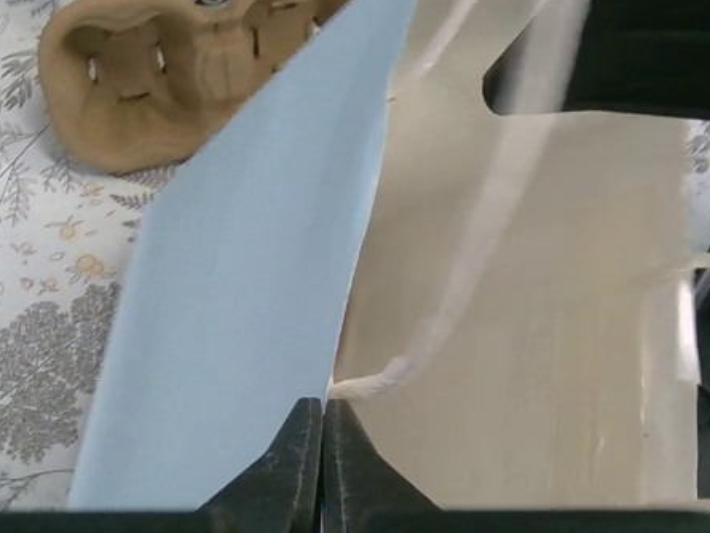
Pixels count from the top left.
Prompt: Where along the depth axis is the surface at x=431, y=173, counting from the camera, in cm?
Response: 29.1 cm

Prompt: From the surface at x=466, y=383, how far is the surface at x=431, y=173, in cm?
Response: 9.0 cm

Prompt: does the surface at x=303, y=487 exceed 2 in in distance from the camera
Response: yes

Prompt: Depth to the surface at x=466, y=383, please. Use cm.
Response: 29.0 cm

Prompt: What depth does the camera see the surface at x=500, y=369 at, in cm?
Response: 28.0 cm

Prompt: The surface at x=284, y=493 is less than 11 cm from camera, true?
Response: yes

